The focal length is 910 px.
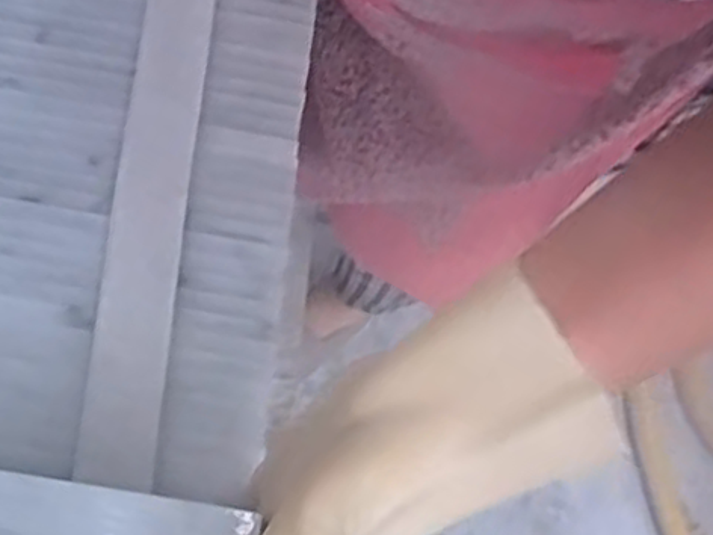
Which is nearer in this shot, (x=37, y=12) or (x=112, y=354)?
(x=112, y=354)

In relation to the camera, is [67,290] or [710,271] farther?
[67,290]

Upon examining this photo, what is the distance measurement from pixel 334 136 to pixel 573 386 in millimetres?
371

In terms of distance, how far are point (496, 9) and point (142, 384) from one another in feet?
0.761

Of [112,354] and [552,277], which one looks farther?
[112,354]

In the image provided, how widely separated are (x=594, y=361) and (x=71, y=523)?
0.179 meters

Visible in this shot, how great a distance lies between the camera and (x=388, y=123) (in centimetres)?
61.3

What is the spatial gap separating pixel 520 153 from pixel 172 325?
0.212m

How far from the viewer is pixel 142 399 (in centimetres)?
41.5

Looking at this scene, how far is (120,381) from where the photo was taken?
416mm

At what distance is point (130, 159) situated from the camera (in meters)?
0.453

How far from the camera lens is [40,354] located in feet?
1.356

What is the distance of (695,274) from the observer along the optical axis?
11.76 inches

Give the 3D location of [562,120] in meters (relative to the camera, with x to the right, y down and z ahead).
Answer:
(0.099, -0.073, 0.483)

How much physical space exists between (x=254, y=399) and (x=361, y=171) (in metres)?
0.238

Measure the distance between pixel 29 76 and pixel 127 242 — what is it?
10.9cm

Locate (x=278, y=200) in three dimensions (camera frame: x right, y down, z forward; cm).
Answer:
(-4.1, -3.4, 46.7)

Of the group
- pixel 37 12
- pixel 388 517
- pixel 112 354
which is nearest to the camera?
pixel 388 517

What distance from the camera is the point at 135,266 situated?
0.435 m

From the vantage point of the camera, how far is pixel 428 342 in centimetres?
31.4

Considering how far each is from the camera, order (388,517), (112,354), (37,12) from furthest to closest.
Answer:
1. (37,12)
2. (112,354)
3. (388,517)

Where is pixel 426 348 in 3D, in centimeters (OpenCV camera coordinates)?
(2.2, 2.7, 31.1)

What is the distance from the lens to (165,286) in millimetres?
435
